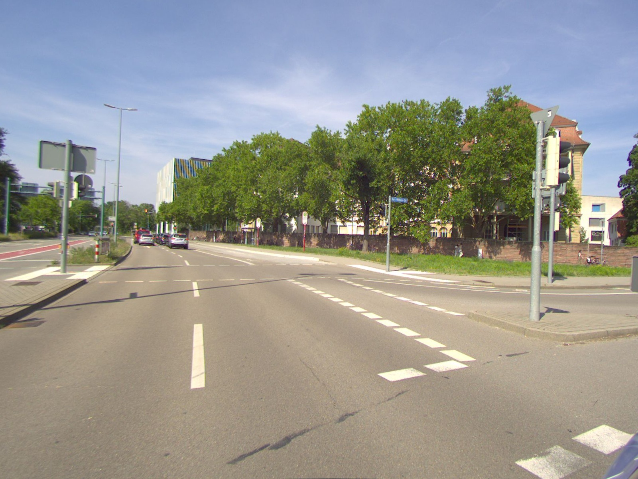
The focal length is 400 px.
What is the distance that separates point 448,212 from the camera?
42166 mm

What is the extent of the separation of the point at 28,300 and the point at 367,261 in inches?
701

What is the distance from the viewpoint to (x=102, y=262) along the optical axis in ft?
60.3

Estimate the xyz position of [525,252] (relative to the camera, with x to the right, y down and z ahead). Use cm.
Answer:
(2318, 143, 4348)

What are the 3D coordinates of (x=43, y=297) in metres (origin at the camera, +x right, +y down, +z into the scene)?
(-5.76, 1.17, 8.53)

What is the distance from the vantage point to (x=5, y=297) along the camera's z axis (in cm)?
847

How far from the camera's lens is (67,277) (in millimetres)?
13141

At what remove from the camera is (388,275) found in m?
16.8

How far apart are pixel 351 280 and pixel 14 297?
9.16 meters

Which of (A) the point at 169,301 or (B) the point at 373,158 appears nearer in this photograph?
(A) the point at 169,301

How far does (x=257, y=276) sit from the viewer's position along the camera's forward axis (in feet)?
47.6

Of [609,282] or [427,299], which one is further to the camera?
[609,282]

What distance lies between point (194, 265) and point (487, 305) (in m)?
13.6

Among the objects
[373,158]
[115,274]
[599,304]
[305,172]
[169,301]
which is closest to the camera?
[169,301]

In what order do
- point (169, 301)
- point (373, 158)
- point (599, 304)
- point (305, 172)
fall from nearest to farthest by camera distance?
point (169, 301) → point (599, 304) → point (373, 158) → point (305, 172)

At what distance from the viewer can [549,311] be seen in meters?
8.95

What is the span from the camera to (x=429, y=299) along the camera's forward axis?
9799 mm

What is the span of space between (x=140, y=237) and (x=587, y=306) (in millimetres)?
47346

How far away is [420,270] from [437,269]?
0.87 m

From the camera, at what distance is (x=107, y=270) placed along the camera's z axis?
15.6 meters

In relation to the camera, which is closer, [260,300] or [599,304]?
[260,300]

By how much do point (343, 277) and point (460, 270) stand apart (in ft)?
25.6

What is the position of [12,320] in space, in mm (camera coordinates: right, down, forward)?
(-5118, 1303, 6842)
